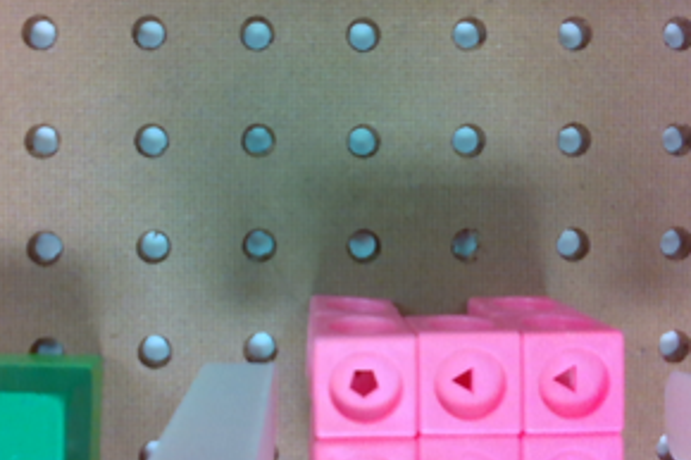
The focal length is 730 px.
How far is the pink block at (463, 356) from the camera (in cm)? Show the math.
True span ≈ 2.4 cm
Endpoints: (463, 315), (463, 432)
Apparent span = 432 - 315 = 117 px
Depth = focal length · true span / apparent span = 730 · 2.4 / 117 = 15.0 cm
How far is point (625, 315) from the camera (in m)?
0.179
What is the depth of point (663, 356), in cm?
18.1
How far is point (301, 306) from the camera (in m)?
0.177
